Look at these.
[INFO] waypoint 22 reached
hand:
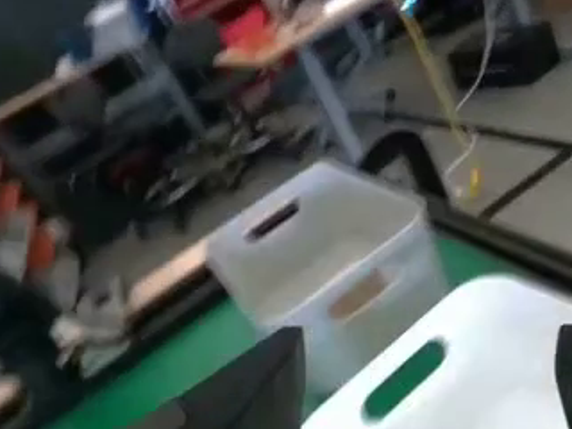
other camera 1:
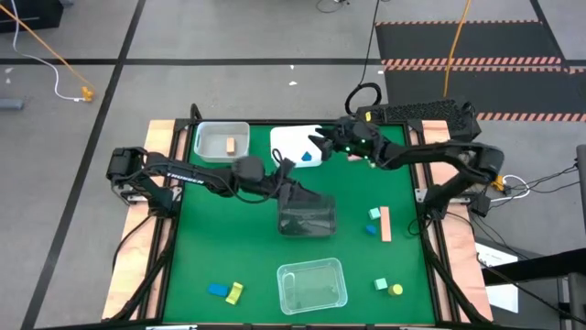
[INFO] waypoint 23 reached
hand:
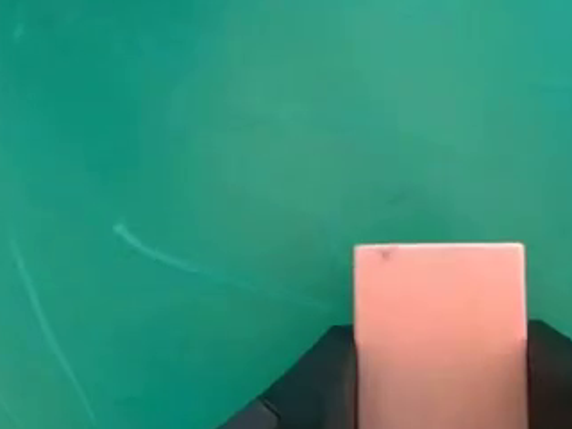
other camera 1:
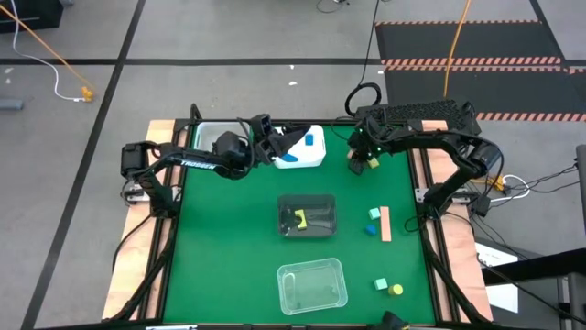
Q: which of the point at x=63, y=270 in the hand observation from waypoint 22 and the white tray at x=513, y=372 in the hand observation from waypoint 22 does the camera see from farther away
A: point at x=63, y=270 in the hand observation from waypoint 22
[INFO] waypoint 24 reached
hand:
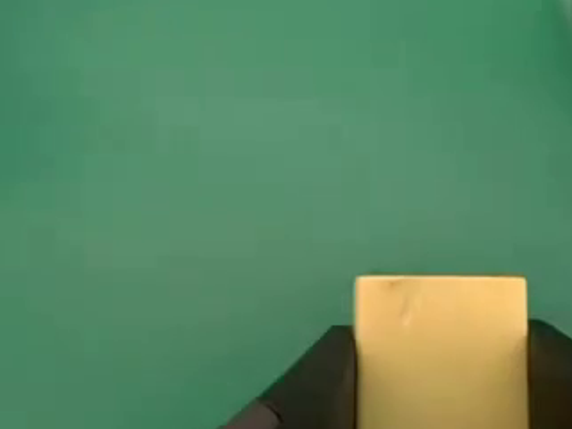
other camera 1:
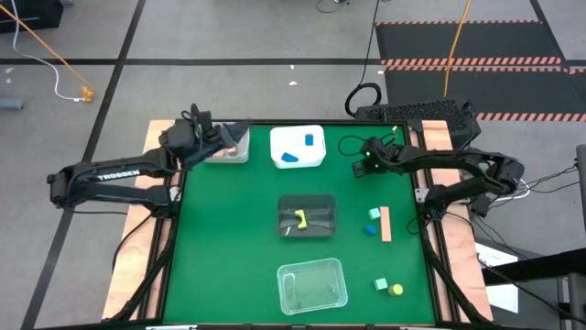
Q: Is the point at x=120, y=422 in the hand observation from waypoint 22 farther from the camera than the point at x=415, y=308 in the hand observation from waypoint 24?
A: Yes.
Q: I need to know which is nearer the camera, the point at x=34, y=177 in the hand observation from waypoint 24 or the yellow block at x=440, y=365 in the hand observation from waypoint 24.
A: yellow block at x=440, y=365 in the hand observation from waypoint 24
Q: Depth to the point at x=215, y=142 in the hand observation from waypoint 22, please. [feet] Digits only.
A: 12.3
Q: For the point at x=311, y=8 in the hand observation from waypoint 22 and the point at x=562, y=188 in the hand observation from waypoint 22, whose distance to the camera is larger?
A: point at x=311, y=8 in the hand observation from waypoint 22
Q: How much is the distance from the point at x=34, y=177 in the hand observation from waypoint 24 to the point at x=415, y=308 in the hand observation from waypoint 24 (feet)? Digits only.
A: 0.3
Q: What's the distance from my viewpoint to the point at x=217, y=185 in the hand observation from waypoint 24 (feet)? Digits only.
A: 0.5
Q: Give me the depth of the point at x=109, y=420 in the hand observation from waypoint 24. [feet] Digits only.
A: 0.4
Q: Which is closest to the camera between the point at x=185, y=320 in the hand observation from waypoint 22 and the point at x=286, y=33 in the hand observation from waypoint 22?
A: point at x=185, y=320 in the hand observation from waypoint 22
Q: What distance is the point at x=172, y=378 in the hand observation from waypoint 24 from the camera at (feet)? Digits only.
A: 0.4
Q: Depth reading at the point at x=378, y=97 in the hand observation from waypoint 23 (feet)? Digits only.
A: 0.4
